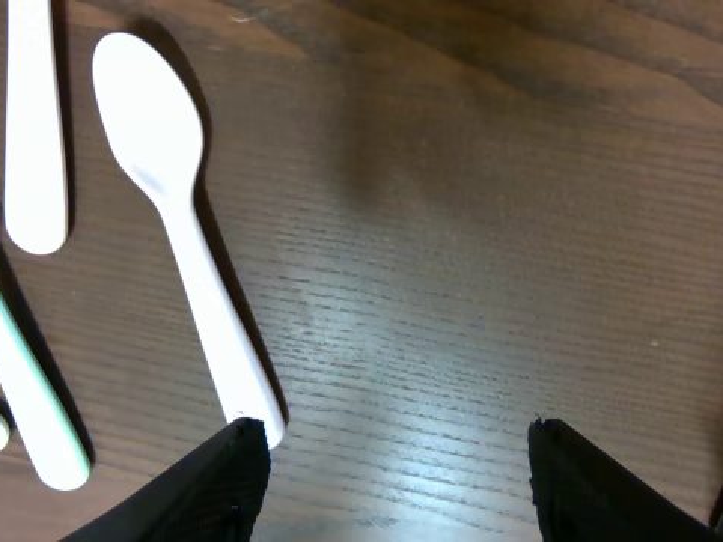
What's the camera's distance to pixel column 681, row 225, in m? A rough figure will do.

0.17

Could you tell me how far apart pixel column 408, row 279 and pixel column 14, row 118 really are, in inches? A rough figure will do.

6

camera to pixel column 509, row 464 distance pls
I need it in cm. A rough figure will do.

20

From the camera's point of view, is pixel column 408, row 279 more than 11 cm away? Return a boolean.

True

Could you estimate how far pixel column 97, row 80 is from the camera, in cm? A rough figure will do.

17

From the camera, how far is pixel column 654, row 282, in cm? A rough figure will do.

18

